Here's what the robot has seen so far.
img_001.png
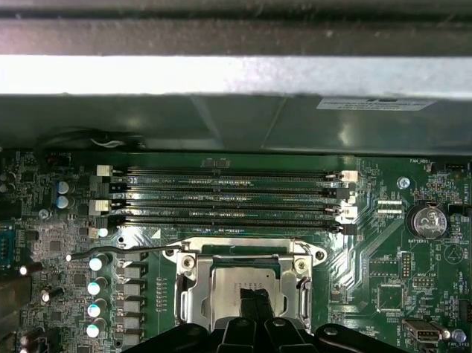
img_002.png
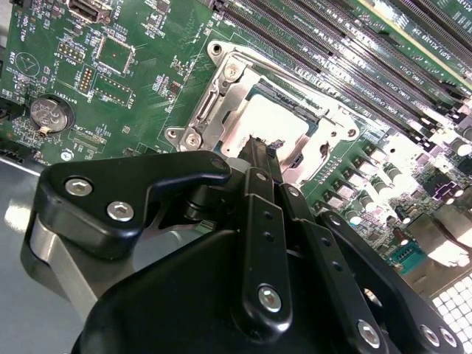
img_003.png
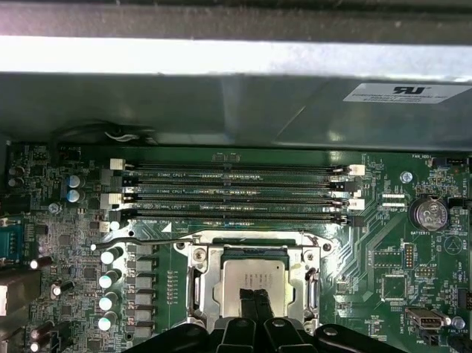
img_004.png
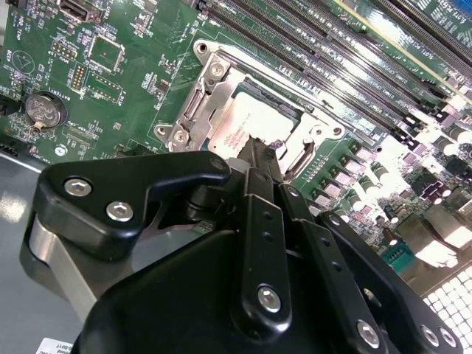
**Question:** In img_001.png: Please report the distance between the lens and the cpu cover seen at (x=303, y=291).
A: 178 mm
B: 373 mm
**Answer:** A

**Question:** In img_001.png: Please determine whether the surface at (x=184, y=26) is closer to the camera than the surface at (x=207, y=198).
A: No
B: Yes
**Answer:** B

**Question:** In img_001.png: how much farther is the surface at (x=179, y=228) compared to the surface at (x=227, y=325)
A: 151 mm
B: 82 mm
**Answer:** B

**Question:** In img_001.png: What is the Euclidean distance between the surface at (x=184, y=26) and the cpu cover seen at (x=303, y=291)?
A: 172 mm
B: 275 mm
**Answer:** A

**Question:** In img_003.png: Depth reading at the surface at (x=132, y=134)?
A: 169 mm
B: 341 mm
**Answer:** A

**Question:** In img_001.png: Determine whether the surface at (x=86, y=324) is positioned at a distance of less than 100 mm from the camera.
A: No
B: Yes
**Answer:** A

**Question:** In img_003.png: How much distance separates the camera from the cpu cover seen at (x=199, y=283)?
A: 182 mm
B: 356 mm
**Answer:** A

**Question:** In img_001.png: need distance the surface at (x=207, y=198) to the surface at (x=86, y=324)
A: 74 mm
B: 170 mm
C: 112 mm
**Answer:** C

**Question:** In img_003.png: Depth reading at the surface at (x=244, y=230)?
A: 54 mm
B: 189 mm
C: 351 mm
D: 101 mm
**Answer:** B

